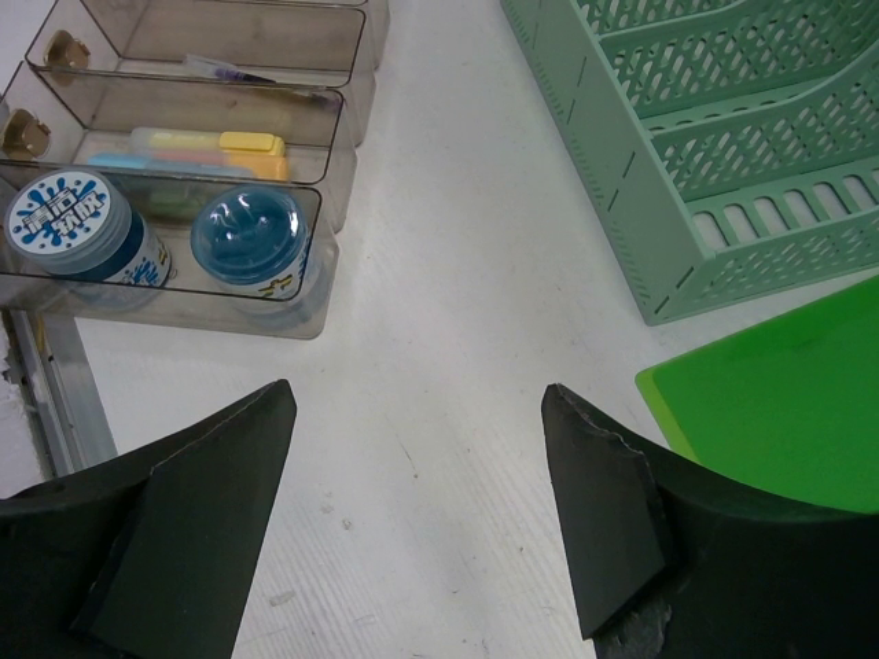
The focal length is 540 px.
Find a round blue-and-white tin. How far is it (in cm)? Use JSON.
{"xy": [72, 223], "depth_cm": 30.7}
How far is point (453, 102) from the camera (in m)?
0.429
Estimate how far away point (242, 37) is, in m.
0.421
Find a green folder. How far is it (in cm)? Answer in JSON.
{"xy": [771, 405], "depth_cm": 33.1}
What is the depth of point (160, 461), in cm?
8.9
